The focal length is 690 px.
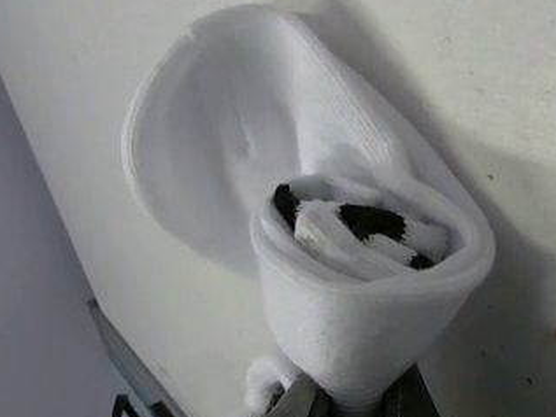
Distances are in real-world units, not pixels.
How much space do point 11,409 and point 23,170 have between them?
0.819 feet

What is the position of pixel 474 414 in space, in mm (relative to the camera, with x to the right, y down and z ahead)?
(45, 48, 152)

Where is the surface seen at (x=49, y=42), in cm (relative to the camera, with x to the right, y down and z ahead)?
(-11.9, -8.7, 40.2)

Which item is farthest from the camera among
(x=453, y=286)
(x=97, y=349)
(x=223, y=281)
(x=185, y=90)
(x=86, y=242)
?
(x=97, y=349)

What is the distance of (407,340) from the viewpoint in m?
0.12

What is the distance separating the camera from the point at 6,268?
2.325 feet

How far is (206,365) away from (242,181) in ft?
0.81

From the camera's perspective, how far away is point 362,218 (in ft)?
0.41

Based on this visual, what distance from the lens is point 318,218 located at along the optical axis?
123 mm

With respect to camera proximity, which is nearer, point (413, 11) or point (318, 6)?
point (413, 11)

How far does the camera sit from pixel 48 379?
0.75 metres

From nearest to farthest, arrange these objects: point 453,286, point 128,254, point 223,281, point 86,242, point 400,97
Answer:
point 453,286
point 400,97
point 223,281
point 128,254
point 86,242

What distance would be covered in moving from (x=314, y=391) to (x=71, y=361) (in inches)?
27.39

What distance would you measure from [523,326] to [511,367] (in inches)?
0.51

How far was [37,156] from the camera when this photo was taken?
646 millimetres

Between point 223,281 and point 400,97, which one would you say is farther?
point 223,281

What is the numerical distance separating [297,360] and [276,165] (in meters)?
0.05

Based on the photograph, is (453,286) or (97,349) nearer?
(453,286)

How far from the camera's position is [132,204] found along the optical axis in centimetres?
38.3

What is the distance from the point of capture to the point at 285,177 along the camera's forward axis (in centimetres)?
16.1

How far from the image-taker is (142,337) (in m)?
0.55

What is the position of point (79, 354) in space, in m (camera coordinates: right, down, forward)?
(-0.209, 0.158, 0.764)

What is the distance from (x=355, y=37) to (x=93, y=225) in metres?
0.42
